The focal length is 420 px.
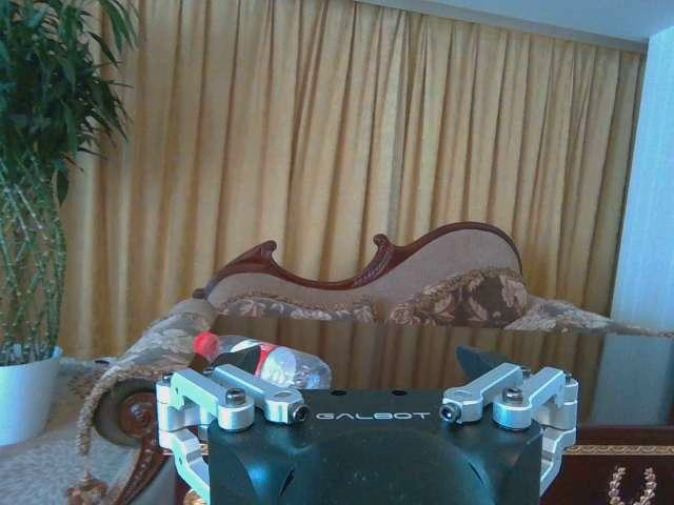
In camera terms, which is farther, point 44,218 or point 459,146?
point 459,146

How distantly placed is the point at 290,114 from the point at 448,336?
1.998m

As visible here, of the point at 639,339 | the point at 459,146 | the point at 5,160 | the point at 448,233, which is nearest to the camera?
the point at 639,339

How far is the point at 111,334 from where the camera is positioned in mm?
2462

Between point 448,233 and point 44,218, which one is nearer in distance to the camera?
point 44,218

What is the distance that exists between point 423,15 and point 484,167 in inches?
41.21

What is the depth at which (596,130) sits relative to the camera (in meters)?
2.893

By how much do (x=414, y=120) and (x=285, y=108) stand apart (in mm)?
824

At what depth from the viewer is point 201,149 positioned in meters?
2.448

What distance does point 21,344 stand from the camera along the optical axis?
6.078 ft

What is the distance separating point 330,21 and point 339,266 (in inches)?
59.15

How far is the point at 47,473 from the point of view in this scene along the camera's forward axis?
1.550 m

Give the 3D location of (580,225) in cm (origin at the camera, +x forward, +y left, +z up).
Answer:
(295.1, -172.9, 23.2)

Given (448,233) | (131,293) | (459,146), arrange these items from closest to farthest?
1. (448,233)
2. (131,293)
3. (459,146)

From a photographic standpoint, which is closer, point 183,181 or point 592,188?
point 183,181

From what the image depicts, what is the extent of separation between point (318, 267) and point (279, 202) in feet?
1.554

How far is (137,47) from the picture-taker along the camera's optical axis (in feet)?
7.640

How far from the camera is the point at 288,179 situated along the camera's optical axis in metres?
2.521

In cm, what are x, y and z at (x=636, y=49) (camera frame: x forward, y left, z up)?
(282.7, -204.1, 142.9)

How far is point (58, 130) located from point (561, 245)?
3016 millimetres

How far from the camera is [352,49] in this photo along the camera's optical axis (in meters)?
2.548

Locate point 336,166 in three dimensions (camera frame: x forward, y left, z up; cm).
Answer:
(260.1, 1.5, 57.2)

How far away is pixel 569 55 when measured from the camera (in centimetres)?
281.4
